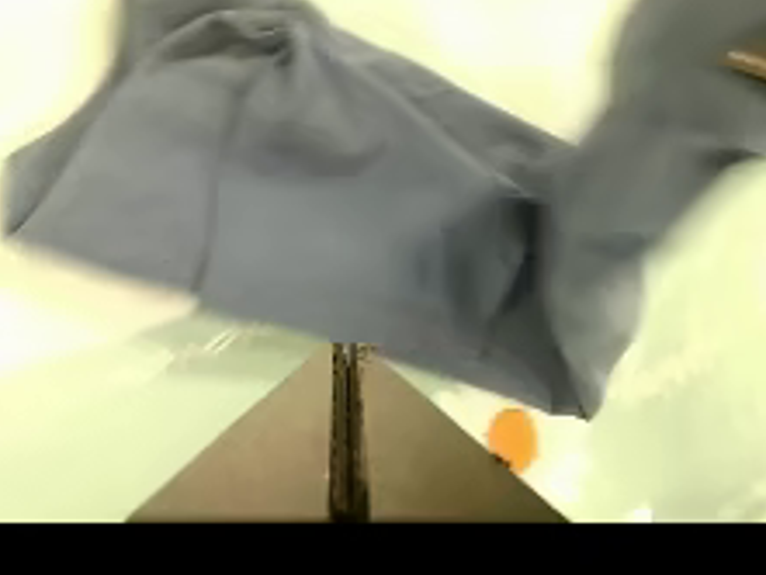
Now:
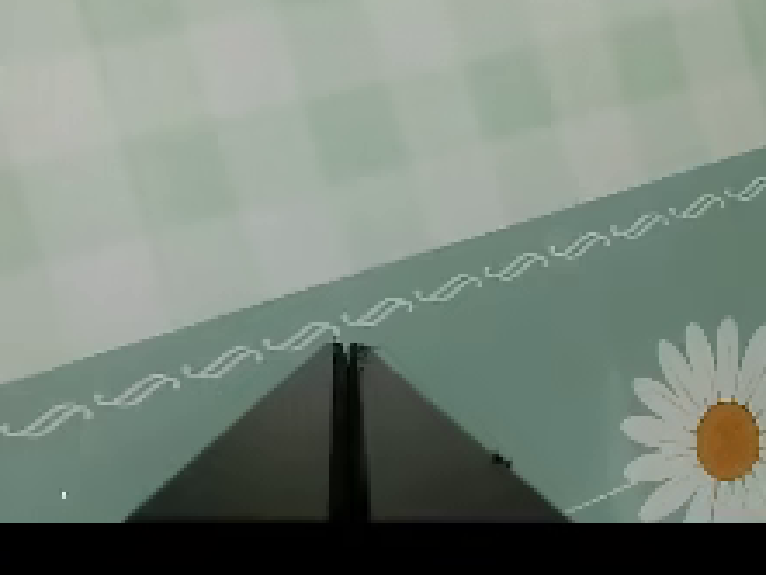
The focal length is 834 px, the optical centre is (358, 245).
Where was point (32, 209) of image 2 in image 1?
out of view
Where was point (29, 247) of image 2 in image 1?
out of view
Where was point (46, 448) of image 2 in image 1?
out of view
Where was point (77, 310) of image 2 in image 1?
out of view
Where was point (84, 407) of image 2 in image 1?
out of view
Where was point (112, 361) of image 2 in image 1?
out of view
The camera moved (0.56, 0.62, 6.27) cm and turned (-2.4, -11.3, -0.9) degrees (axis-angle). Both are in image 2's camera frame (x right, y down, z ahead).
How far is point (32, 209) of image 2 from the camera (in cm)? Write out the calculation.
Same point in image 1: out of view, so can't triangulate
Estimated depth ~ 32.5 cm
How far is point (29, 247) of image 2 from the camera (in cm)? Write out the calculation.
Same point in image 1: out of view, so can't triangulate
Estimated depth ~ 32.3 cm
